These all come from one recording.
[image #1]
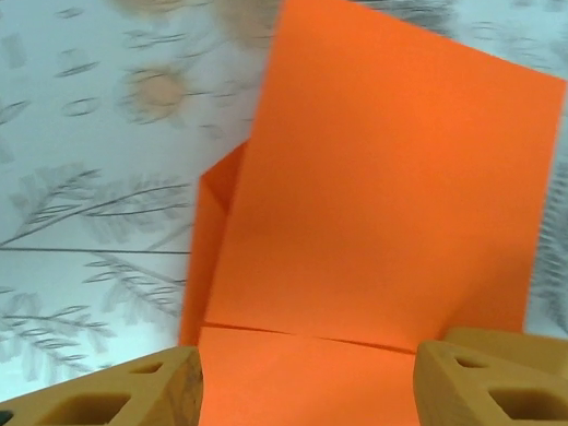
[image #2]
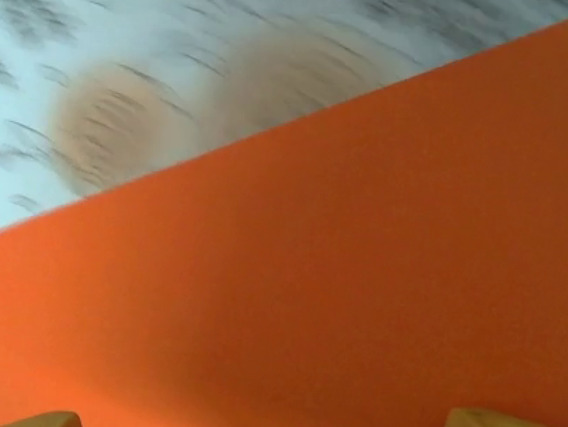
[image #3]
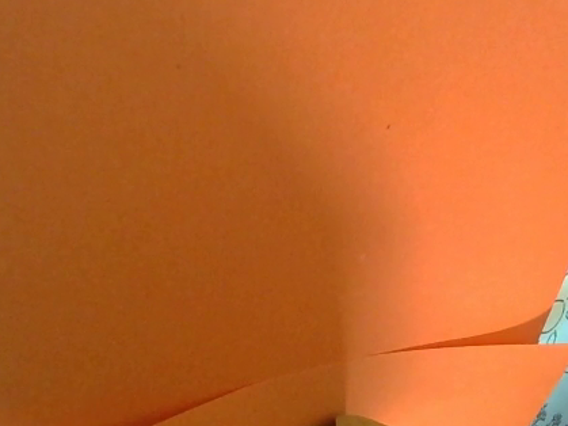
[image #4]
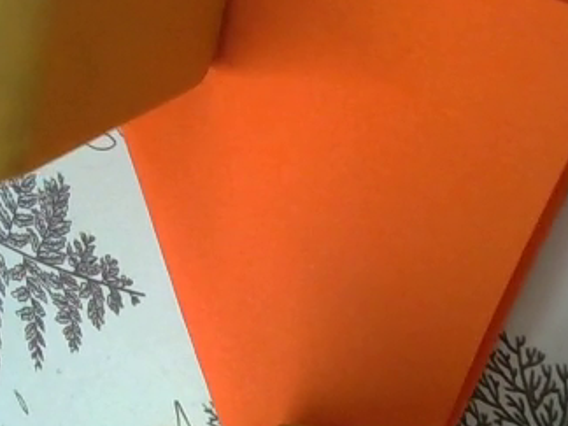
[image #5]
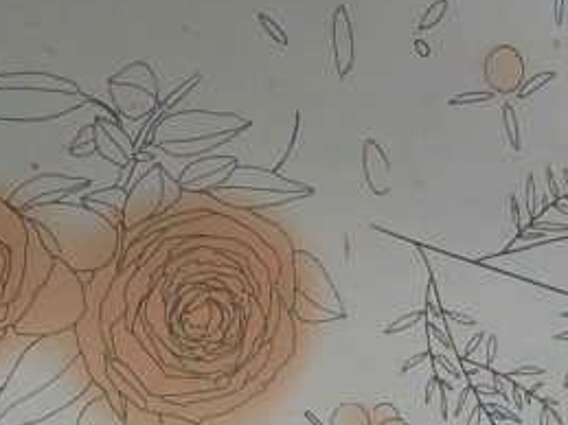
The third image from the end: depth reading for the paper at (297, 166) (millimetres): 65
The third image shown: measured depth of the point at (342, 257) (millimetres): 74
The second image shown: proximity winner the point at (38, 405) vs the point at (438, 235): point at (438, 235)
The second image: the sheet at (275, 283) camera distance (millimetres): 104
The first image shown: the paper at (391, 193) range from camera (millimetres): 129
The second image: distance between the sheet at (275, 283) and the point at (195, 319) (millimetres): 19
